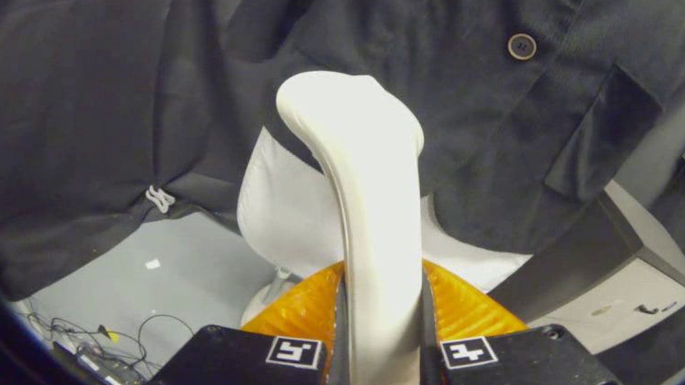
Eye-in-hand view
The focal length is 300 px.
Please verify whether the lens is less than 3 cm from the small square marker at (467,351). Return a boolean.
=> false
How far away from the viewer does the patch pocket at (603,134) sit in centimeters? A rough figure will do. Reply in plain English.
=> Approximately 19 cm.
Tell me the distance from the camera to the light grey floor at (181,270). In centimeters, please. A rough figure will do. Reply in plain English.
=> Roughly 107 cm.
